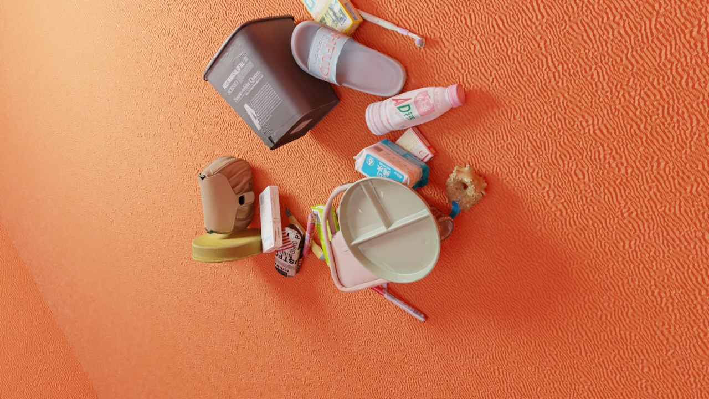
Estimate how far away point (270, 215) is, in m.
1.277
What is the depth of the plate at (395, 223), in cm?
99.7
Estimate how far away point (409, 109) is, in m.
0.957
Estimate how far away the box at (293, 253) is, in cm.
131.9
